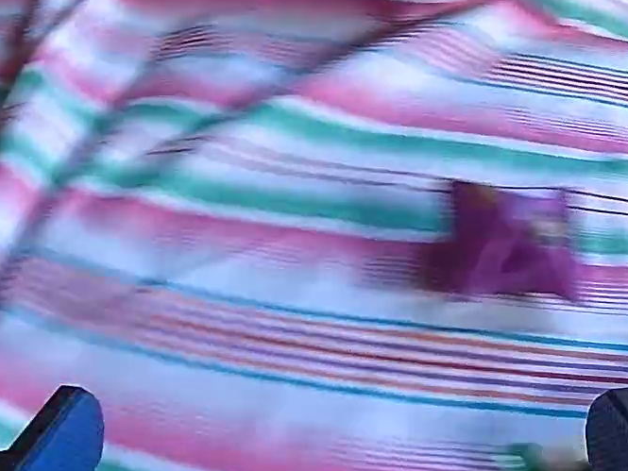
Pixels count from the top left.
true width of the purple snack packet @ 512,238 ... 4.8 centimetres.
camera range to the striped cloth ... 27.2 centimetres.
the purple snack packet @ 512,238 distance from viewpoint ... 21.3 centimetres.
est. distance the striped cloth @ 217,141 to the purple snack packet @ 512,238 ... 14.4 centimetres.
